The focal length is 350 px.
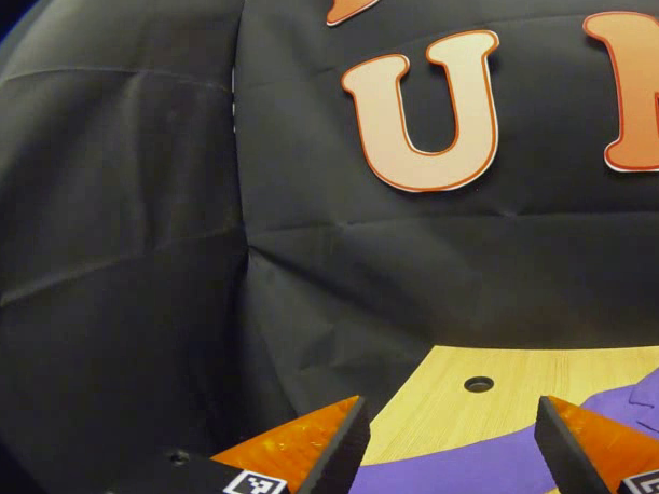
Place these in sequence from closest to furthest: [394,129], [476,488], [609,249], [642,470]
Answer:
[642,470] < [476,488] < [609,249] < [394,129]

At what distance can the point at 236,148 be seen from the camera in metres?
0.838

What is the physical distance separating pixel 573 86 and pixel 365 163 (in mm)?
448

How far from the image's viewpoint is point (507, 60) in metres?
0.461

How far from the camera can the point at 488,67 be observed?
1.589 feet

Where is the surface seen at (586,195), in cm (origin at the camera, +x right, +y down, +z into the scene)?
(42.2, -10.5, 45.7)

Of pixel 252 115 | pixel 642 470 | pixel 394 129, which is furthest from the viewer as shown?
pixel 252 115

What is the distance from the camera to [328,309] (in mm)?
887

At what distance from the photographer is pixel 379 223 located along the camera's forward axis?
733mm

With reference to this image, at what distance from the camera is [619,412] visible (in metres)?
0.348

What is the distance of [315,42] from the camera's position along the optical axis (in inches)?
27.61

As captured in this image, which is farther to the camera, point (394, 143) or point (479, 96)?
point (394, 143)

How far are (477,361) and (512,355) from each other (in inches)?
3.39

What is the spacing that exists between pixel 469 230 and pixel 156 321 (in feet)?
2.222

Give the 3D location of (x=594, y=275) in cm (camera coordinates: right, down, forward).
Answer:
(48.4, 6.1, 50.0)

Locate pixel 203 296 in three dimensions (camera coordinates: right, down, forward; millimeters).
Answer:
(-301, 122, 764)

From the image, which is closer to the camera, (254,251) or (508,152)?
(508,152)

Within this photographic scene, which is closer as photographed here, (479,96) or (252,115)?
(479,96)

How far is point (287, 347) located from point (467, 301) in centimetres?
49.1

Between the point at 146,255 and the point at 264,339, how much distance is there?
410mm

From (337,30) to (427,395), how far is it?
36.42 inches

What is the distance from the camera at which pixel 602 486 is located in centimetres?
5.0

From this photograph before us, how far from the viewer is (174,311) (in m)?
0.693
